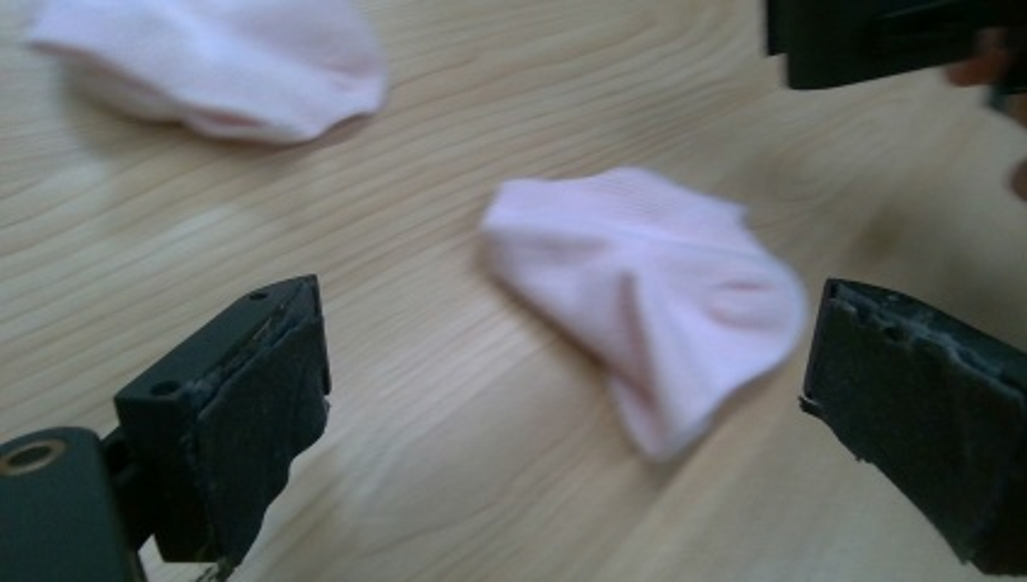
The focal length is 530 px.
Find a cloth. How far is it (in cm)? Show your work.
Location: (626, 253)
Opposite edges: (568, 181), (740, 387)
Apparent span = sqrt((740 - 568)^2 + (387 - 181)^2) = 268 px
Actual span: about 8.6 cm
Distance from the camera = focal length * actual span / apparent span = 530 * 8.6 / 268 = 17.0 cm
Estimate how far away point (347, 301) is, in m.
0.142
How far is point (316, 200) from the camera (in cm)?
15.9
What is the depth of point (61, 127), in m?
0.152
